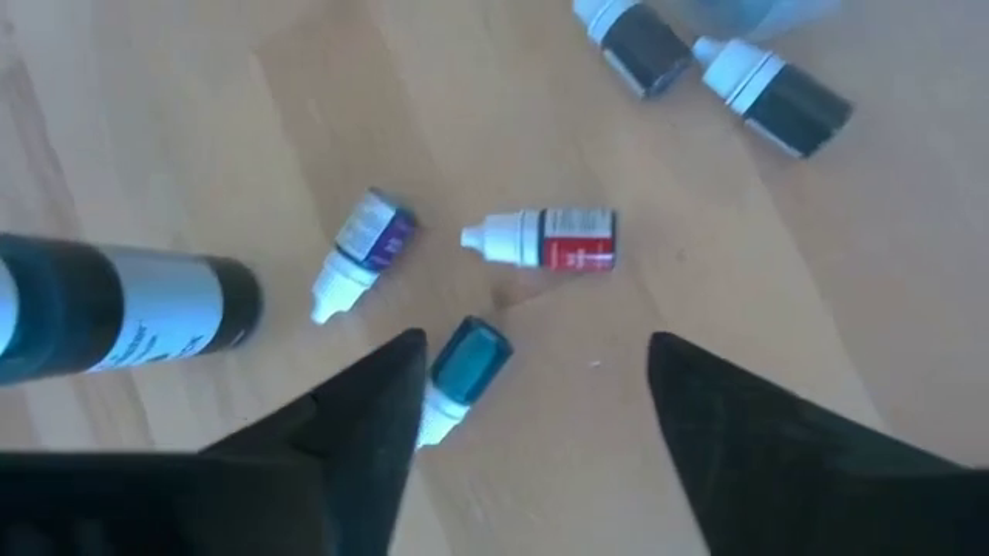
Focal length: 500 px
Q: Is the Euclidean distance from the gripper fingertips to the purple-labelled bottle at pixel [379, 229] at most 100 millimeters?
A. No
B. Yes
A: B
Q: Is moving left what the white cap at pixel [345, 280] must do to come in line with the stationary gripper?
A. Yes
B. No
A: B
